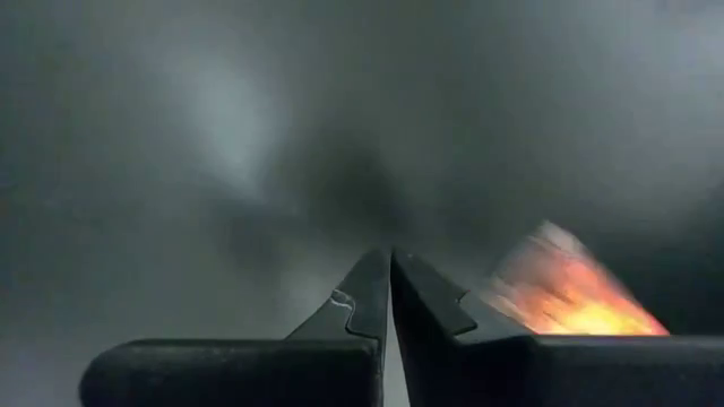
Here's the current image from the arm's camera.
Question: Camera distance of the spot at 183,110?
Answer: 15.1 centimeters

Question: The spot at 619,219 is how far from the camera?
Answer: 15.8 centimeters

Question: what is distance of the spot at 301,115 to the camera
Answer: 15.2 centimeters

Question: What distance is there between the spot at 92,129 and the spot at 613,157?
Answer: 21.8 centimeters

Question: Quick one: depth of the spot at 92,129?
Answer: 14.8 centimeters

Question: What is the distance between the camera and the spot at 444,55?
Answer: 15.1 centimeters

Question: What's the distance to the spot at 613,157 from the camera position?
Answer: 15.6 centimeters

